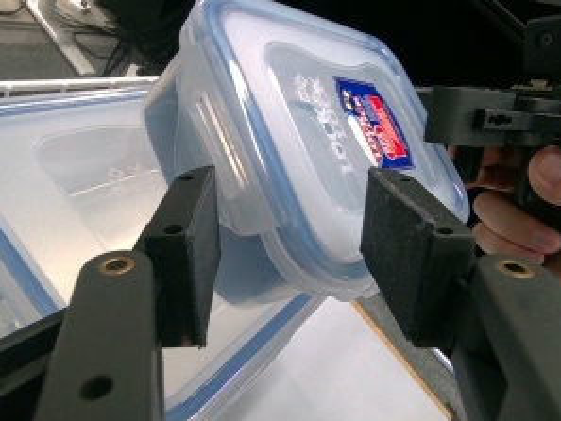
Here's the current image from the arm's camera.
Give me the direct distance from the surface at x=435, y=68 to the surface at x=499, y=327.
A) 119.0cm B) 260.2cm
A
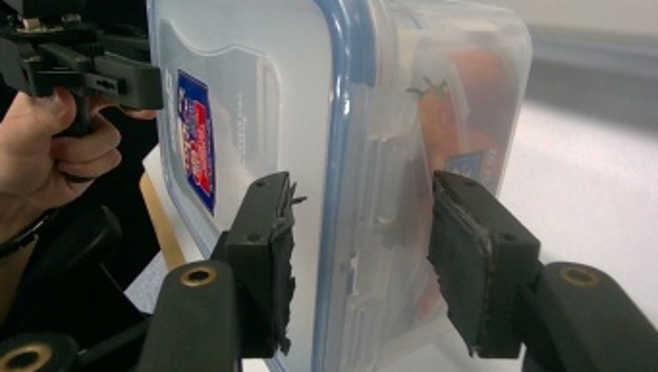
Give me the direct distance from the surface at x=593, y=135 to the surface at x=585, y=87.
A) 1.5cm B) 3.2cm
B
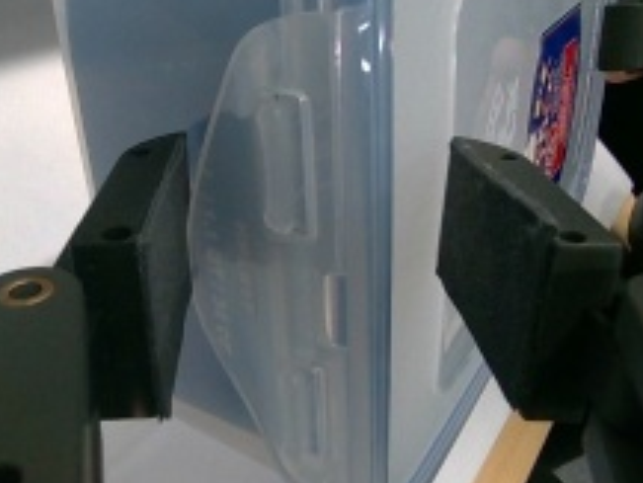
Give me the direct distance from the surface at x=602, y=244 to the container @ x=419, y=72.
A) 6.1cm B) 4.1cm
A
